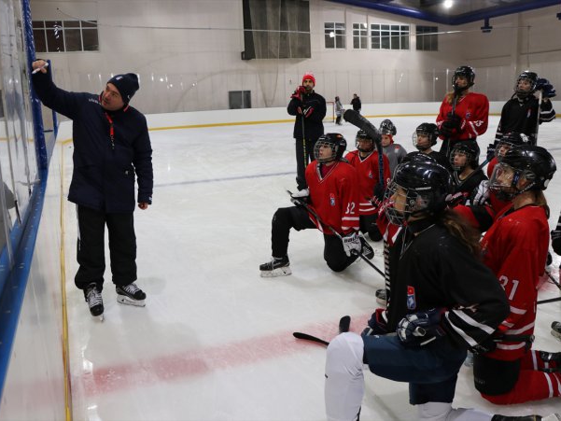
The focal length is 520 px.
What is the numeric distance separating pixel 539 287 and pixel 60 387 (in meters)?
2.72

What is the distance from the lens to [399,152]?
4466 mm

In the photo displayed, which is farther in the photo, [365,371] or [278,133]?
[278,133]

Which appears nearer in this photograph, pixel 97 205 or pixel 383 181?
pixel 97 205

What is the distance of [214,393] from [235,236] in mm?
2305

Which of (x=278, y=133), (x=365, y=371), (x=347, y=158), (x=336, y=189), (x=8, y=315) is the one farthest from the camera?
(x=278, y=133)

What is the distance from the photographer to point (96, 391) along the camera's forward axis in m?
2.16

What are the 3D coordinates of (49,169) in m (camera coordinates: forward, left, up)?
(3.83, 1.70, 0.30)

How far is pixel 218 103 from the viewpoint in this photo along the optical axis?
1788 cm

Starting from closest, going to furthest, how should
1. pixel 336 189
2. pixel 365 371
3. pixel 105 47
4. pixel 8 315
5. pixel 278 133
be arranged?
pixel 8 315 → pixel 365 371 → pixel 336 189 → pixel 278 133 → pixel 105 47

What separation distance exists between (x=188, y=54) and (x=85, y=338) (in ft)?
53.3

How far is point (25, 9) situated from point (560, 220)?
157 inches

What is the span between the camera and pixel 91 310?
2.84m

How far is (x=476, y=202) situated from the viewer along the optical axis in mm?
2967

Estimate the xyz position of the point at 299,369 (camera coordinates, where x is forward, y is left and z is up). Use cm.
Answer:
(230, -8, -71)

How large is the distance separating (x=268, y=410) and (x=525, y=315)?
1.03 meters

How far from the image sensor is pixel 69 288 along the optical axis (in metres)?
3.29

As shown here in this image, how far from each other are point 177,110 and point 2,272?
54.1ft

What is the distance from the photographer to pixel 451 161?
3627 mm

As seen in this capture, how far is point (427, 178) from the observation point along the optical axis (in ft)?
5.42

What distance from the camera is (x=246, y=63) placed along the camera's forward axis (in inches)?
717

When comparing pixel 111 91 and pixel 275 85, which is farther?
pixel 275 85

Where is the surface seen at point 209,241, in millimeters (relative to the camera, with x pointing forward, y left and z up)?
(4272, 584, -254)
